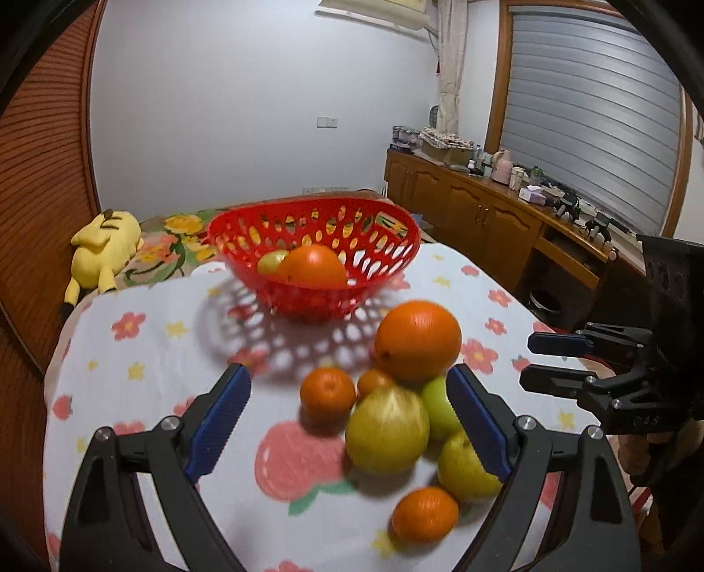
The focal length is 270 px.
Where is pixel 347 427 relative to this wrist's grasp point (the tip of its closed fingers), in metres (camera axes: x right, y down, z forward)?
(-0.001, 0.061, 0.045)

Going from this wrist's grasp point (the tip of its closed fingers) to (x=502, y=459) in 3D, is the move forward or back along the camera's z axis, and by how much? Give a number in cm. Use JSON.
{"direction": "back", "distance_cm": 7.5}

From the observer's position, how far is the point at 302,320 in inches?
12.02

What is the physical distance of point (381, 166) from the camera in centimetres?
225.0

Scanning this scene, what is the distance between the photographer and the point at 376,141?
6.812ft

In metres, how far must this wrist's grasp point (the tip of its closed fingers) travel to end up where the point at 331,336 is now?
0.169

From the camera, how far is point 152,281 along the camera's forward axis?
2.410 ft

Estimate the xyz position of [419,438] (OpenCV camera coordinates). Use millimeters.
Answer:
(47, 98, 159)

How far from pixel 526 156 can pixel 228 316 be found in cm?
204.4

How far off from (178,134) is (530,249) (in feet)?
7.734

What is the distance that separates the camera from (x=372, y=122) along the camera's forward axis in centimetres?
194.5

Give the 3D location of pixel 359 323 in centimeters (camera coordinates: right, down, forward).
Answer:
(1.2, 3.7, 32.1)

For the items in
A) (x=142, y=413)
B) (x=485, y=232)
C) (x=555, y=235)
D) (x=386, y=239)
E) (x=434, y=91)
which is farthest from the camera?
(x=434, y=91)

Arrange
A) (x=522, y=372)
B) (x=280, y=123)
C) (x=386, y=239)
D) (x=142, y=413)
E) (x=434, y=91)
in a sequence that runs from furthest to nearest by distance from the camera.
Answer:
1. (x=434, y=91)
2. (x=280, y=123)
3. (x=386, y=239)
4. (x=142, y=413)
5. (x=522, y=372)

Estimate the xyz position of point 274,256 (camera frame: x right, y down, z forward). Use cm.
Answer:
(-9.5, -4.6, 33.1)

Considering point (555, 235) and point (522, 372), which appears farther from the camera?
point (555, 235)

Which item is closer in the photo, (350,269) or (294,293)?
(294,293)

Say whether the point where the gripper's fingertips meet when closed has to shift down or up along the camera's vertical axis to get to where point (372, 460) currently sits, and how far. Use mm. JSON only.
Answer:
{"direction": "down", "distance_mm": 77}

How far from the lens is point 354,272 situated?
39.0 centimetres

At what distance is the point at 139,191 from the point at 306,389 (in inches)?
86.19

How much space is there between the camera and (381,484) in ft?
0.560

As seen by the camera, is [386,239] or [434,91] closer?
[386,239]

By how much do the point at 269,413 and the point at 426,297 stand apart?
0.262 meters

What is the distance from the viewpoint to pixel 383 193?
2344 mm

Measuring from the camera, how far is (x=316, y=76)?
154.4 cm

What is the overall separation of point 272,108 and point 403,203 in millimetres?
1312

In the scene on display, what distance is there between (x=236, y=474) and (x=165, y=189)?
2.146 meters
